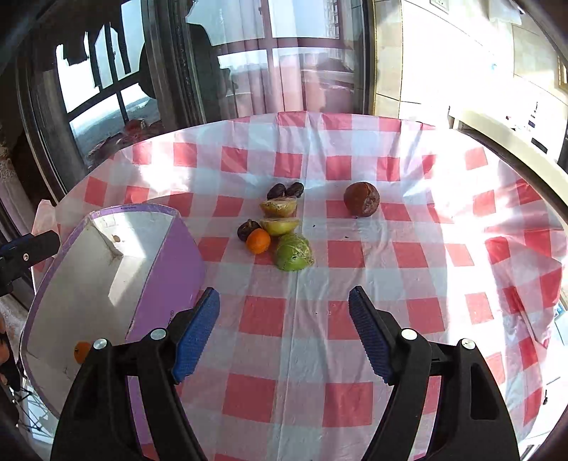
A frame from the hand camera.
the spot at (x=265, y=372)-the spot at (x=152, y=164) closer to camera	the spot at (x=265, y=372)
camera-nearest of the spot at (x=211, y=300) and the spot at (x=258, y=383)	the spot at (x=211, y=300)
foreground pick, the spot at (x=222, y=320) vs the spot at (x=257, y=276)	the spot at (x=222, y=320)
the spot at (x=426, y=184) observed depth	392 mm
